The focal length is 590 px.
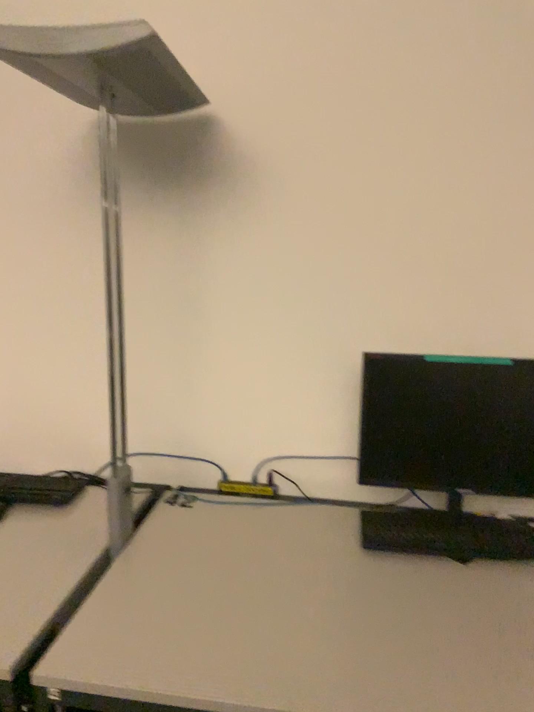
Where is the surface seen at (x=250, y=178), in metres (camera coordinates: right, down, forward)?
(-0.05, -0.50, 1.75)

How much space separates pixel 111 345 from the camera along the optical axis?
1.92 m

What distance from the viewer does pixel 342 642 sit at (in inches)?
46.8

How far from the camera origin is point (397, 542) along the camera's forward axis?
1527 mm

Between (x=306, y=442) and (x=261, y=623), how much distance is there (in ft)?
2.38

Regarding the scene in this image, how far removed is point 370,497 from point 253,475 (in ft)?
1.25

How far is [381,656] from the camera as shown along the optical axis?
1153mm

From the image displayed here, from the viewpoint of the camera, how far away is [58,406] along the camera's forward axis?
6.59 ft

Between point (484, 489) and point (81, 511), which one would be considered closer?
point (484, 489)

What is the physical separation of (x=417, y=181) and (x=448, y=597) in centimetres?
110

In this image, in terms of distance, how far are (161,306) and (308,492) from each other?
0.76 meters

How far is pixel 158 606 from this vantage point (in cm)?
129

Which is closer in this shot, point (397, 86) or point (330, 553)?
point (330, 553)

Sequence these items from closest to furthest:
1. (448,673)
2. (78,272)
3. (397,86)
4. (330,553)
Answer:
(448,673) < (330,553) < (397,86) < (78,272)

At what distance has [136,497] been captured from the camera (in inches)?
72.8

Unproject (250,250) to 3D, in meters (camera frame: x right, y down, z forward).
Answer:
(-0.05, -0.30, 1.80)

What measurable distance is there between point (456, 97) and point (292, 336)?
81cm

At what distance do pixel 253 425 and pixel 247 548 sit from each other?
47 cm

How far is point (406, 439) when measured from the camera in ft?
5.14

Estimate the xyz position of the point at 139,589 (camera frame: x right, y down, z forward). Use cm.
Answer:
(-29, 55, 134)

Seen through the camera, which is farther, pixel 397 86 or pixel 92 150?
pixel 92 150

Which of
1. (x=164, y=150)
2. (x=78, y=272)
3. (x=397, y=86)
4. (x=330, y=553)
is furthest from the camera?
(x=78, y=272)

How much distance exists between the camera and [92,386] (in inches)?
77.9
